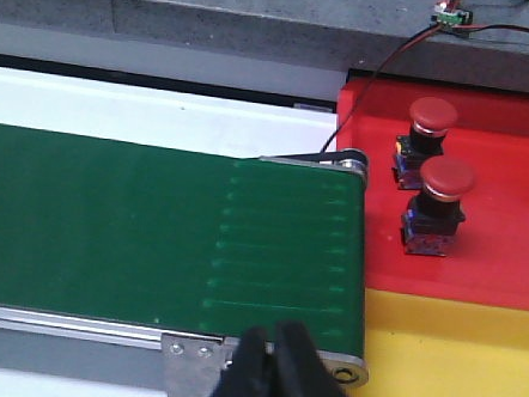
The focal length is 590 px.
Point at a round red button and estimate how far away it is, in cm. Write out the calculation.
Pixel: (435, 114)
Edge pixels: (409, 113), (456, 113)
Span in the image = 456 - 409 = 47 px
True span ~ 3.6 cm
Depth = focal length * true span / span in the image = 590 * 3.6 / 47 = 45.2 cm
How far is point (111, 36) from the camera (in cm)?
55.4
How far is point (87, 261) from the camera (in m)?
0.349
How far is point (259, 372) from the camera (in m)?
0.094
